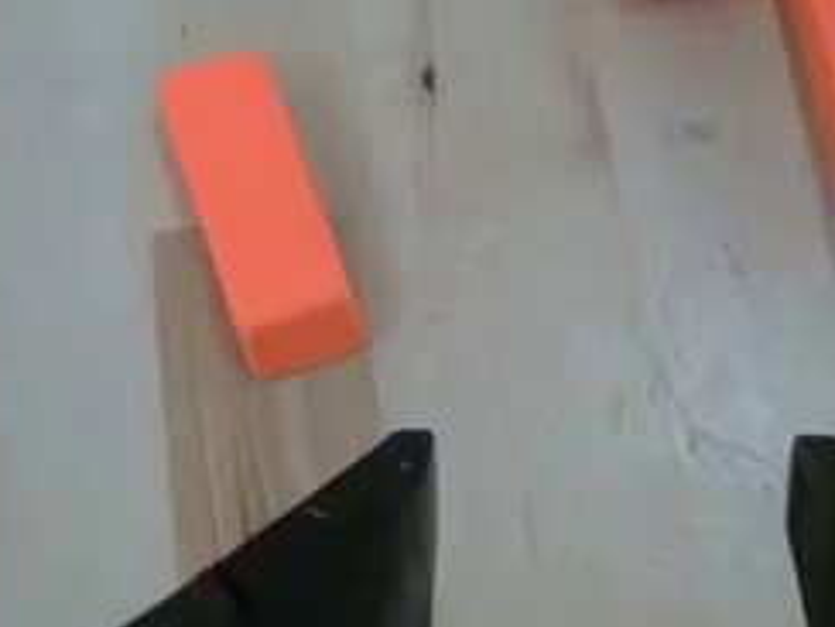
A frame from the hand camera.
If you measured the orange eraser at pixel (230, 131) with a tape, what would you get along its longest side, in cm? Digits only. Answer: 6.0
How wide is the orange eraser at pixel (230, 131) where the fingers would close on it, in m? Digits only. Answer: 0.020
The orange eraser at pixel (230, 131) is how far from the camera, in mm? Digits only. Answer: 201
